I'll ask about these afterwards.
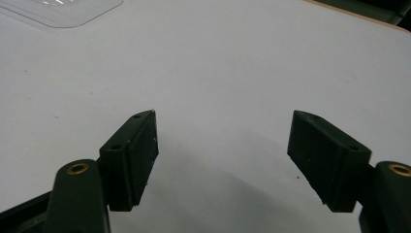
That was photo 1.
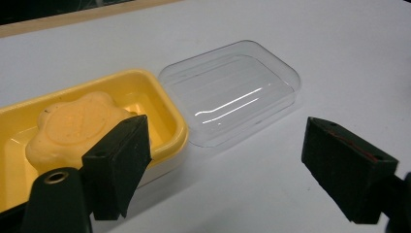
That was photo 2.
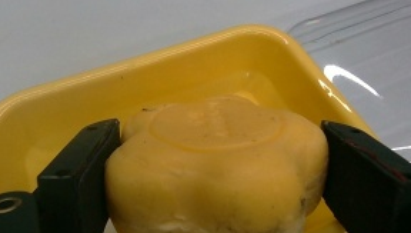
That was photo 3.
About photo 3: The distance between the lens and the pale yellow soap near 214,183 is 7.3 centimeters.
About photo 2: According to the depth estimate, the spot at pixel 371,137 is 26.7 centimeters from the camera.
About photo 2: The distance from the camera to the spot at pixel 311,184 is 23.2 centimeters.
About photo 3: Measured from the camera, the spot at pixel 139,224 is 7.7 centimeters away.
